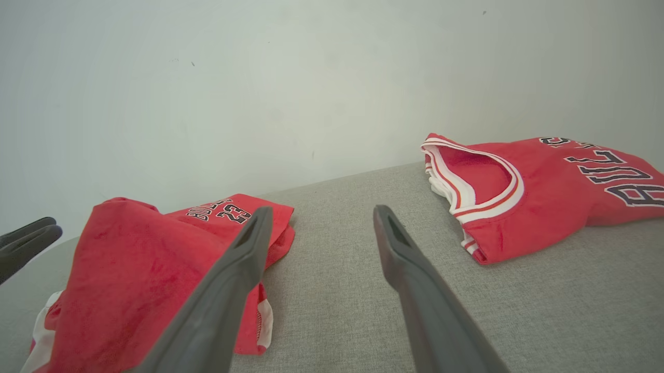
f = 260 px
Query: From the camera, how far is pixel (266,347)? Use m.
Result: Around 0.183 metres
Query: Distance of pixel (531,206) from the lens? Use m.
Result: Around 0.218 metres
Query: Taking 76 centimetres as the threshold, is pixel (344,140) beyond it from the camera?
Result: No
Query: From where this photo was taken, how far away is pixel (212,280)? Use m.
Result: Around 0.069 metres
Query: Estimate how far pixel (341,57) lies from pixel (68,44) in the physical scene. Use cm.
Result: Around 54.2 centimetres
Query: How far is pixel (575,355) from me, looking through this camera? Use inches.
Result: Around 5.4 inches
